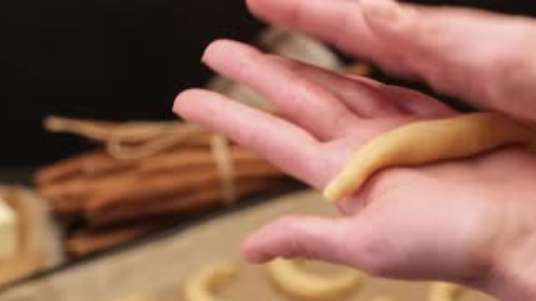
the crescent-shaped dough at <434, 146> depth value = 72.1 cm.
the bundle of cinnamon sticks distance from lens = 100.1 cm.
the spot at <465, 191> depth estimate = 69.8 cm.
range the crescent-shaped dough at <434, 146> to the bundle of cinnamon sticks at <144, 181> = 30.9 cm.
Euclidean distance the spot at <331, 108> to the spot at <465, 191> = 7.9 cm.
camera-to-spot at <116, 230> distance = 100.9 cm.
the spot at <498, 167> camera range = 72.2 cm.
